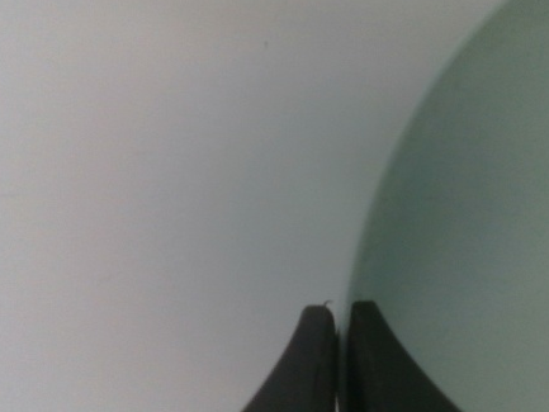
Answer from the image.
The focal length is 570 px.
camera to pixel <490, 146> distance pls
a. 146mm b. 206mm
a.
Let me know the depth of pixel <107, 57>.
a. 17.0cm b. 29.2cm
a.
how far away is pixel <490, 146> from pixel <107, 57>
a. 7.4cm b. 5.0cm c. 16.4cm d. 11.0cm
d.
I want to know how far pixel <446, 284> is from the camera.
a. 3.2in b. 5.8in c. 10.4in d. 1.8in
b.
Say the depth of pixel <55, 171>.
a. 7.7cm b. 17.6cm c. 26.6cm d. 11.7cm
b.
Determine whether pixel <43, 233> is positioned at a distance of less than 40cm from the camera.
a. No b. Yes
b.
